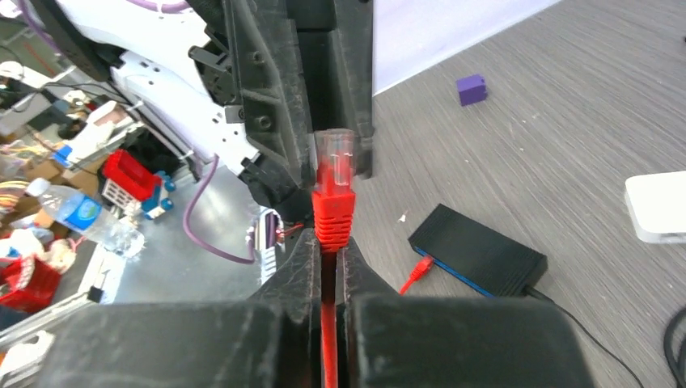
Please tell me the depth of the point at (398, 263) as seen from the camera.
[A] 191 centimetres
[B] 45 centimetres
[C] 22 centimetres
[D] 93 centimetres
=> B
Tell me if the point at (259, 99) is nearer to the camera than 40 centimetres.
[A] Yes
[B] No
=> A
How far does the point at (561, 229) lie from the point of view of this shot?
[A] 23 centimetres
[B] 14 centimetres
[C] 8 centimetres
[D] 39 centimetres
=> D
